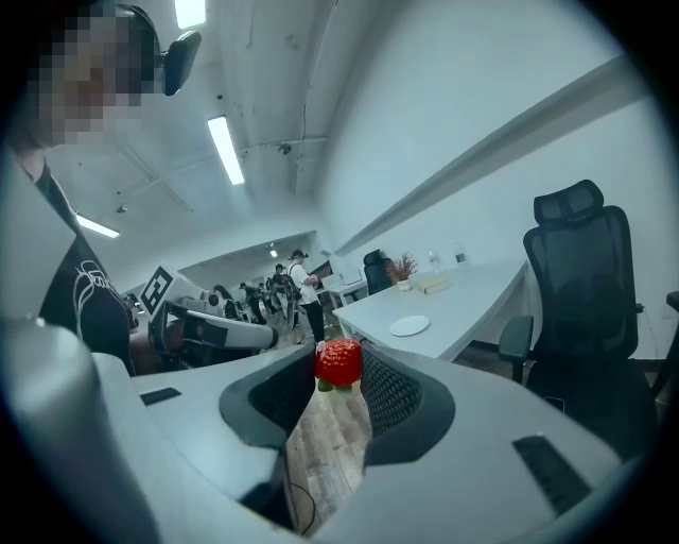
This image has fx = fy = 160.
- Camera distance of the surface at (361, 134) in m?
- approximately 1.45 m
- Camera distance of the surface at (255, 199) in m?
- approximately 3.13 m
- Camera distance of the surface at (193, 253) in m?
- approximately 2.65 m
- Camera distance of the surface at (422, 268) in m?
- approximately 1.53 m
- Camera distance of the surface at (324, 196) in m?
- approximately 2.95 m
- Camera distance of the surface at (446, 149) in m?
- approximately 0.79 m
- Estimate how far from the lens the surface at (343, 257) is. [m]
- approximately 3.46 m
